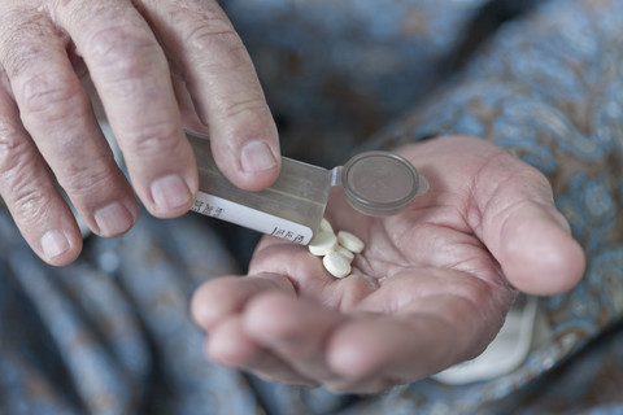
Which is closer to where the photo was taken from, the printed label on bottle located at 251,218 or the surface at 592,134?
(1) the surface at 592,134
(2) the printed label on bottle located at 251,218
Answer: 2
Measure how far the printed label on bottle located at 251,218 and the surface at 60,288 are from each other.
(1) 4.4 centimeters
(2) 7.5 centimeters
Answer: 2
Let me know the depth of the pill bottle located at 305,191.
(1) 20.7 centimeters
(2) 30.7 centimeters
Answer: 1
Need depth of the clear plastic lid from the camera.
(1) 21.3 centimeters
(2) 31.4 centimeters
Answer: 1
